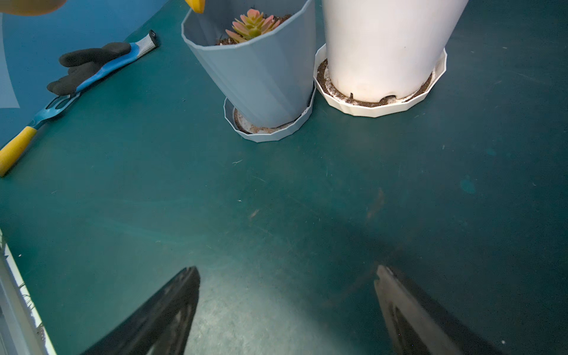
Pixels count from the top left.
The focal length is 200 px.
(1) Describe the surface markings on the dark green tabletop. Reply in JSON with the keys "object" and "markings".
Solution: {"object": "tabletop", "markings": "faint scratches and scuffs"}
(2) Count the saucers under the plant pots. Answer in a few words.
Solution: two saucers
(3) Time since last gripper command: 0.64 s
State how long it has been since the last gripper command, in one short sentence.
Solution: It has been 0.64 s since the last gripper command.
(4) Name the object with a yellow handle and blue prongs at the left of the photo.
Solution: a hand fork
(5) How far into the scene is the blue-grey pot at pixel (258, 80), counting from the camera? Give it in centimetres.
Solution: 20.3 cm.
(6) From where this photo was taken, how far away is the spot at pixel (204, 164)? Give it in centimetres.
Solution: 29.1 cm.
